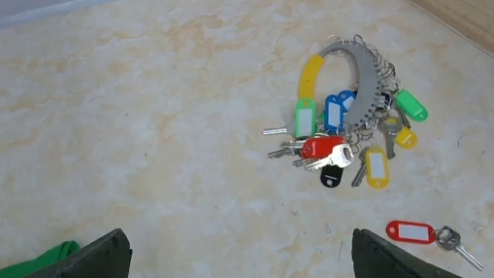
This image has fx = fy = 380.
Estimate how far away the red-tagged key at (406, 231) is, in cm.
38.8
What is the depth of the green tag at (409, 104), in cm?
43.1
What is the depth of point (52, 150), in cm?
43.7
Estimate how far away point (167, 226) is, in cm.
39.9
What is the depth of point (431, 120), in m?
0.44
